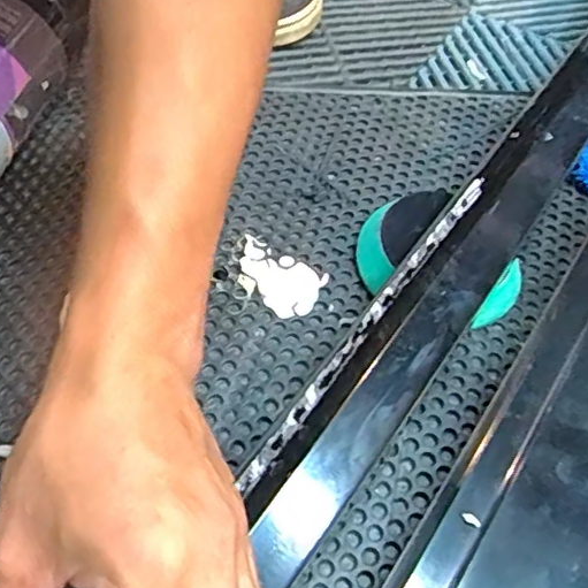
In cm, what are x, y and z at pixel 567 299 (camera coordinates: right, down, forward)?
(16.2, 0.3, 38.5)

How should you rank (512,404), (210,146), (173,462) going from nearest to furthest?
1. (173,462)
2. (210,146)
3. (512,404)

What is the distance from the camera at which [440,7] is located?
58.2 cm

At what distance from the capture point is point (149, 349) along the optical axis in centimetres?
24.4

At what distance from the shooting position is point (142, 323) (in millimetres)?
243

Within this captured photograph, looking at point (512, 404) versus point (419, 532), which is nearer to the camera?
point (419, 532)

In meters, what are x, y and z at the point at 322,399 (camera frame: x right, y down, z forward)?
(0.014, 0.051, 0.316)

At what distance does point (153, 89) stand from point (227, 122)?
31mm

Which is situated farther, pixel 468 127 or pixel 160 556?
pixel 468 127

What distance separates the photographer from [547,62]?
0.542 m

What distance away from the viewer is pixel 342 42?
0.543 meters

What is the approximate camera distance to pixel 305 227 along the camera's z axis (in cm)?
41.8

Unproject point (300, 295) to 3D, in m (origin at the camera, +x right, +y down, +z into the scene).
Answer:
(0.004, 0.001, 0.383)

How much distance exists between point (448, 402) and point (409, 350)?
0.120 ft

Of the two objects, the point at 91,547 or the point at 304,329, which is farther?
the point at 304,329

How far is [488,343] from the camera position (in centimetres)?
37.2

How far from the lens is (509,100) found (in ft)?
1.620

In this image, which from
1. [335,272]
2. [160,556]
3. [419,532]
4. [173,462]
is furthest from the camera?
[335,272]

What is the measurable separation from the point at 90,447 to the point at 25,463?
0.025 m

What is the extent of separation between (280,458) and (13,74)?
0.908 ft

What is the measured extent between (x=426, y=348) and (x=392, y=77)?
0.871 ft

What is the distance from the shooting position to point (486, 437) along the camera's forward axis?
33.1 cm

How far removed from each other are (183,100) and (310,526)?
19.2 centimetres
